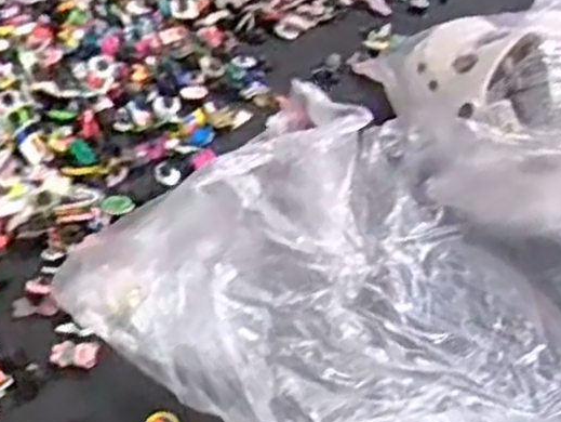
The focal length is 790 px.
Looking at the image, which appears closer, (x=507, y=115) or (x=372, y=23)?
(x=507, y=115)

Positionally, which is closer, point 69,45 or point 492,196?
point 492,196

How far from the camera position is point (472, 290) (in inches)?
22.46

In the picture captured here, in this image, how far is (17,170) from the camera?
66.2 cm

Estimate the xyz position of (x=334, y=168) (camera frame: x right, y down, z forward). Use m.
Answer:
(0.038, -0.029, 0.559)

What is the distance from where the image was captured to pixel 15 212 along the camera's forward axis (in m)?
0.62

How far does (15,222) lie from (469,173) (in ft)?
1.14

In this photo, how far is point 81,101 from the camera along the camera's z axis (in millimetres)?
746

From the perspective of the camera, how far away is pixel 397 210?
594 mm

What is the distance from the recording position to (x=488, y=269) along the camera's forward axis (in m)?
0.59

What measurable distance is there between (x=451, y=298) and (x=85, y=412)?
26.3 cm

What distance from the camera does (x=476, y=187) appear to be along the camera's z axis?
60.4 centimetres

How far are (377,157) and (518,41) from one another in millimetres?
174

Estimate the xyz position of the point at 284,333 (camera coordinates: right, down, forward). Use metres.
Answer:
(0.003, 0.077, 0.493)

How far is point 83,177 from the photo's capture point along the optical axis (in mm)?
671

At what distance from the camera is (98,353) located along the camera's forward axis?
20.83 inches

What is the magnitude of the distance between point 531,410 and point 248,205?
236mm

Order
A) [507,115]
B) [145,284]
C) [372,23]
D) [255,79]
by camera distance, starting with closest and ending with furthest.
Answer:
1. [145,284]
2. [507,115]
3. [255,79]
4. [372,23]

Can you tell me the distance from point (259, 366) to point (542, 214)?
26.1 centimetres

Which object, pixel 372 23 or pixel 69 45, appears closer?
pixel 69 45

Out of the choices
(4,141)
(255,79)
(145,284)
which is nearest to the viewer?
(145,284)

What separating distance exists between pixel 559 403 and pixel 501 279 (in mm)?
102

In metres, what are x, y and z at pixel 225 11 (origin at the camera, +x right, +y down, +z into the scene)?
(-0.058, -0.213, 0.887)
